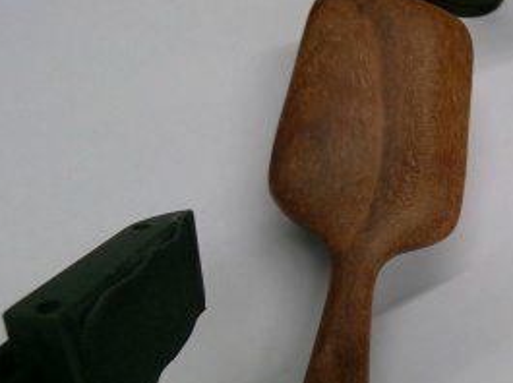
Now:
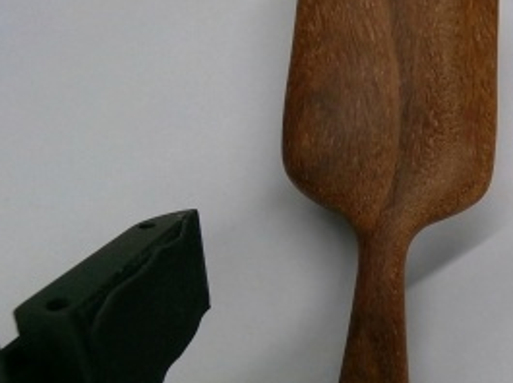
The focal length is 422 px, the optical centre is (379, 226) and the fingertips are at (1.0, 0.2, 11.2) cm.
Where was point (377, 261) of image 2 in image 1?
[349, 280]
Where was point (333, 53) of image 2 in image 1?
[327, 92]
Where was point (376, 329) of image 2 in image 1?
[341, 346]
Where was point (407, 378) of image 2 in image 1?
out of view
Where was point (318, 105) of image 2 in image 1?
[308, 135]
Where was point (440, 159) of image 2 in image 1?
[414, 194]
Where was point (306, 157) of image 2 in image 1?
[292, 179]
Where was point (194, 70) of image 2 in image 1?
[192, 98]
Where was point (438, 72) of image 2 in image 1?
[418, 120]
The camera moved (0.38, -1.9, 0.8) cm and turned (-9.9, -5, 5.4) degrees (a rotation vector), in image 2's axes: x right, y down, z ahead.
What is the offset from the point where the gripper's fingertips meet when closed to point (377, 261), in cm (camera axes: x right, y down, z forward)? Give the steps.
Same point in image 1: (349, 280)
Lens distortion: small
Corrected for the turn = (349, 280) rotated by (9.9, 5, -5.4) degrees = (388, 208)
Parallax in y = 208 - 261 = -53 px
Pixels from centre = 208 - 226 = -18 px
Depth = (focal length * move down - pixels from centre * move ahead) / parallax = (422 * (-1.9) - (-18) * 0.8) / (-53) = (-801.8 - (-14.4)) / (-53) = -787.4 / (-53) = 14.9 cm
Right of the camera = (x - centre x) * depth / focal length = (377 - 379) * 14.9 / 422 = -0.1 cm
Down from the camera = (y - centre y) * depth / focal length = (261 - 226) * 14.9 / 422 = 1.2 cm
From the fingertips = (right, down, depth) - fingertips = (-0.1, 1.2, 14.9) - (1.0, 0.2, 11.2) = (-1.1, 1.0, 3.7) cm
Would the fingertips close on that exact spot? no
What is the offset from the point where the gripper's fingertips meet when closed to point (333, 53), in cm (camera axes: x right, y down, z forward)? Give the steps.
Same point in image 1: (327, 92)
Lens distortion: small
Corrected for the turn = (327, 92) rotated by (9.9, 5, -5.4) degrees = (345, 12)
Parallax in y = 12 - 53 = -41 px
Pixels from centre = 12 - 226 = -214 px
Depth = (focal length * move down - pixels from centre * move ahead) / parallax = (422 * (-1.9) - (-214) * 0.8) / (-41) = (-801.8 - (-171.2)) / (-41) = -630.6 / (-41) = 15.4 cm
Right of the camera = (x - centre x) * depth / focal length = (333 - 379) * 15.4 / 422 = -1.7 cm
Down from the camera = (y - centre y) * depth / focal length = (53 - 226) * 15.4 / 422 = -6.3 cm
From the fingertips = (right, down, depth) - fingertips = (-1.7, -6.3, 15.4) - (1.0, 0.2, 11.2) = (-2.7, -6.5, 4.2) cm
Would the fingertips close on that exact spot? no
